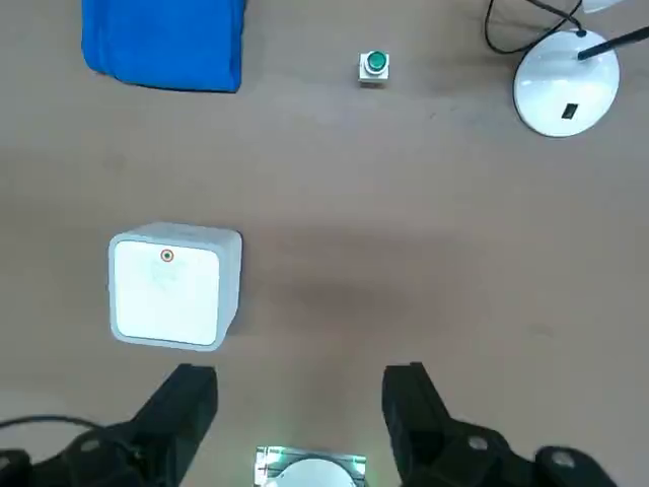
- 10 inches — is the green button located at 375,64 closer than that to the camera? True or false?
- False
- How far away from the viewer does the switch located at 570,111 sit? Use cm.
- 52.5 centimeters
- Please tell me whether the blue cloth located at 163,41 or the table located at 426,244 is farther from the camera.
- The table
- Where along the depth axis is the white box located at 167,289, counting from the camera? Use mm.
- 502 millimeters
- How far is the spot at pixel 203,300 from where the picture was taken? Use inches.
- 19.9 inches
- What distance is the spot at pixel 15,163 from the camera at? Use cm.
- 58.0 centimeters
